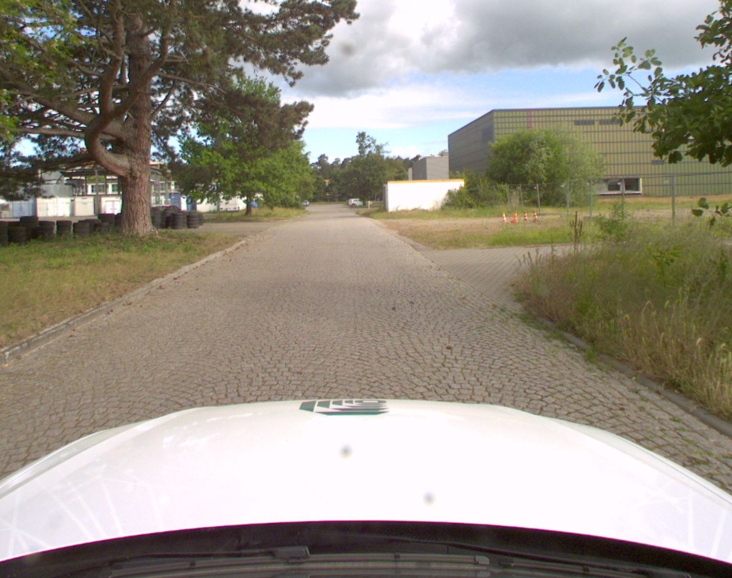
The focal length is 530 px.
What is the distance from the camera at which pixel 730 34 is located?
581cm

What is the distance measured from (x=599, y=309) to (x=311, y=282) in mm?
5078

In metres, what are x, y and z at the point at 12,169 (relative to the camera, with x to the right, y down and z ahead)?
(-13.59, -4.48, 19.15)

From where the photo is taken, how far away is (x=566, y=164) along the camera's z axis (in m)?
40.7

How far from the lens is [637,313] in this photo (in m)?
5.54

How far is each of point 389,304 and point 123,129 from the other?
12789mm

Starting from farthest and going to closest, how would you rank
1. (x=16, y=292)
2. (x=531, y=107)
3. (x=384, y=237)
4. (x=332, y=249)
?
(x=531, y=107)
(x=384, y=237)
(x=332, y=249)
(x=16, y=292)

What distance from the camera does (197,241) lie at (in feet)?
55.9

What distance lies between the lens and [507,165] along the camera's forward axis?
41832 mm

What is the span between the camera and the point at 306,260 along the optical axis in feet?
44.1

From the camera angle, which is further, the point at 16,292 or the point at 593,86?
the point at 16,292

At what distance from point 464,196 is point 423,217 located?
6.90 meters

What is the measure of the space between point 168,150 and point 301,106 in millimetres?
6016

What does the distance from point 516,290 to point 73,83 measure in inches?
306

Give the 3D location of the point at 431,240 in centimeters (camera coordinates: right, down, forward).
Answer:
(225, -171, 1854)

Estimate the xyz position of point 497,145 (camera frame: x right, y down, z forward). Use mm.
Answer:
(11610, -12752, 46676)

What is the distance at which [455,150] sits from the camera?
74.0 m

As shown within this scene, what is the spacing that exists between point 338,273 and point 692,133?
696 centimetres

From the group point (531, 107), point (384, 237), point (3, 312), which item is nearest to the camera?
point (3, 312)

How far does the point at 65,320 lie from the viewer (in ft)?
22.6

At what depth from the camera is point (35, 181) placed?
20373 millimetres

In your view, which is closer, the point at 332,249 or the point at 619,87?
the point at 619,87

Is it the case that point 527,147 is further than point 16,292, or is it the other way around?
point 527,147
